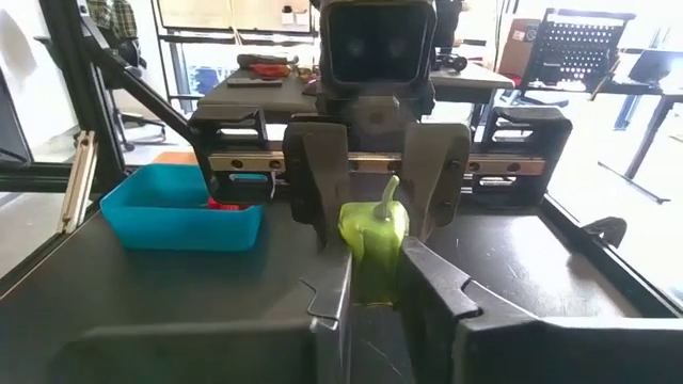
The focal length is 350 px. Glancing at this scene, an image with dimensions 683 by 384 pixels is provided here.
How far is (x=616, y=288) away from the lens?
0.43m

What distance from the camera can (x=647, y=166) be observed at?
302.7 cm

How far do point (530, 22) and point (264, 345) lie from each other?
2426 millimetres

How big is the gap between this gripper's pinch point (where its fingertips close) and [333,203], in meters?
0.04

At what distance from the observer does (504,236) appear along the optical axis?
0.52 m

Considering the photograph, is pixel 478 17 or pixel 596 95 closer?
pixel 596 95

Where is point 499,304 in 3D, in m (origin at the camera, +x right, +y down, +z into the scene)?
(0.028, 0.021, 0.064)

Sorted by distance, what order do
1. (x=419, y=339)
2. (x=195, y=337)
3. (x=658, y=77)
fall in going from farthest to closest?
(x=658, y=77) → (x=419, y=339) → (x=195, y=337)

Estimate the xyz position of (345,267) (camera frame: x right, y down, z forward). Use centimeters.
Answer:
(-0.1, 1.7, 8.1)

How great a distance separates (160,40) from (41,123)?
1.10 meters

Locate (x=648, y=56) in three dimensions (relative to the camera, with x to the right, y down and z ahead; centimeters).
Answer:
(205.9, -94.3, 235.2)

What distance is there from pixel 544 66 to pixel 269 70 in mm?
1751

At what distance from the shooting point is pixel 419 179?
0.14 meters

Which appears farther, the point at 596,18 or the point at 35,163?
the point at 596,18

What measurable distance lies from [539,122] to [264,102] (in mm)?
799

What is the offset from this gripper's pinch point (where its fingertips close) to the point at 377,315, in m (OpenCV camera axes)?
(0.021, 0.112, 0.261)

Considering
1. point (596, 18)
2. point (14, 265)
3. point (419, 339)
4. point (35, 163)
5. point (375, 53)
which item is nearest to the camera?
point (419, 339)

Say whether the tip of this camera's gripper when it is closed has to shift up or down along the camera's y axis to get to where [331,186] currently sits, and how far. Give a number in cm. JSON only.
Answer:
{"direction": "up", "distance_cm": 2.2}

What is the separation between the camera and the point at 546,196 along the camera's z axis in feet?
1.97

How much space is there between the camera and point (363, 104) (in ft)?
0.56

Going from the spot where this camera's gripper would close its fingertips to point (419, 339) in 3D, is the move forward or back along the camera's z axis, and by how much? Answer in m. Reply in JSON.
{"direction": "back", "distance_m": 0.030}

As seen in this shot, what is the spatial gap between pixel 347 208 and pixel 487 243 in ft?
1.46

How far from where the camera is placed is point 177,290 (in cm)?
38.3

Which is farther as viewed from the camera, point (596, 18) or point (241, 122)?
point (596, 18)

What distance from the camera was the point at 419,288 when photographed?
0.08 m

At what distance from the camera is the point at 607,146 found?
3.31 metres

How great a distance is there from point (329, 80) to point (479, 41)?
2.68m
